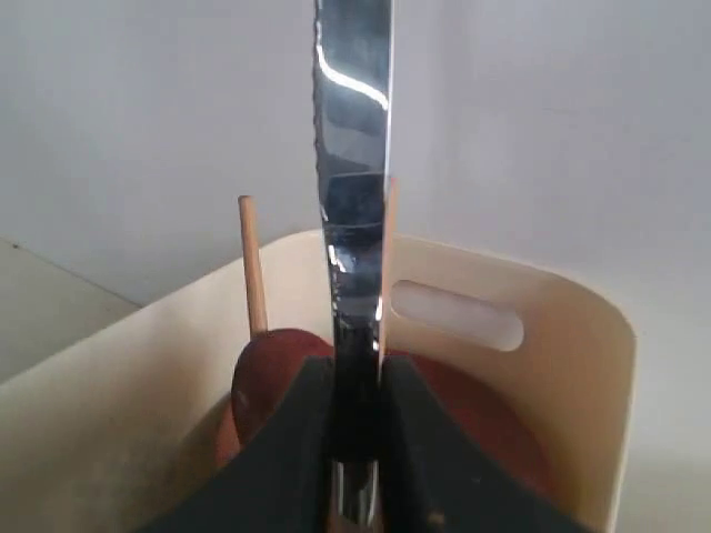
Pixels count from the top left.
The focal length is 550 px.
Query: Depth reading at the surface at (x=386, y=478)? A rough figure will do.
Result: Roughly 0.10 meters.
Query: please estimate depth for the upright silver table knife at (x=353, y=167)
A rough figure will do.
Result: It's 0.09 meters away.
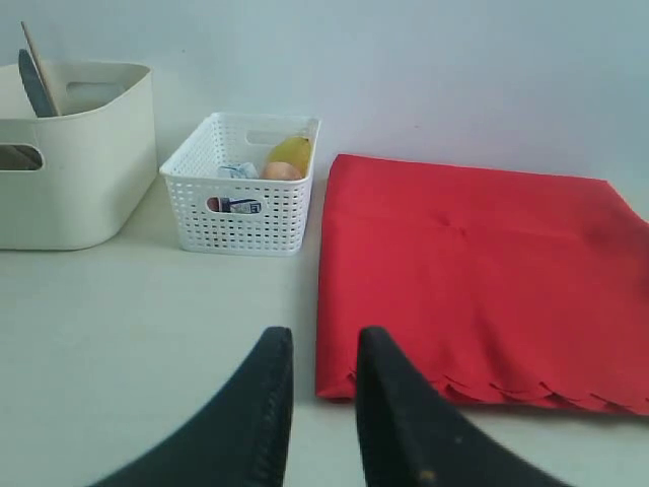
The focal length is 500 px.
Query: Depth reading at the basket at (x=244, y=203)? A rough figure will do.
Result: Roughly 0.49 meters.
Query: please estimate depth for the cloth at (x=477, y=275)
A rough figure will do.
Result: It's 0.48 meters away.
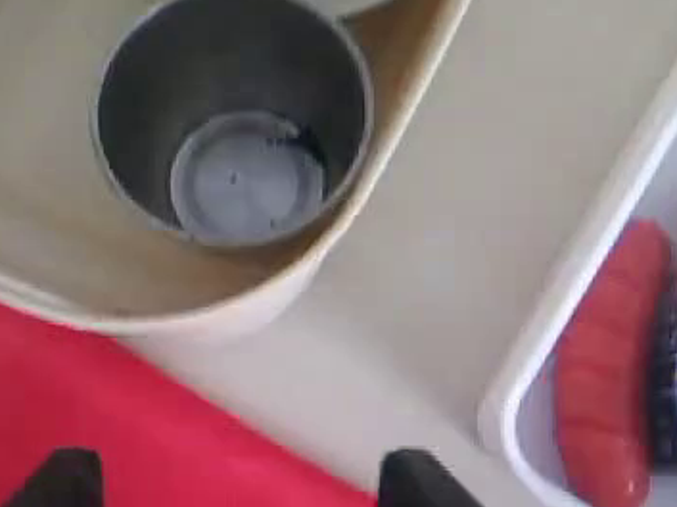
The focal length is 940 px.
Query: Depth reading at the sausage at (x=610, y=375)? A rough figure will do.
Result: Roughly 0.30 meters.
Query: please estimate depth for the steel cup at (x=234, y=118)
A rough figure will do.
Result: It's 0.33 meters away.
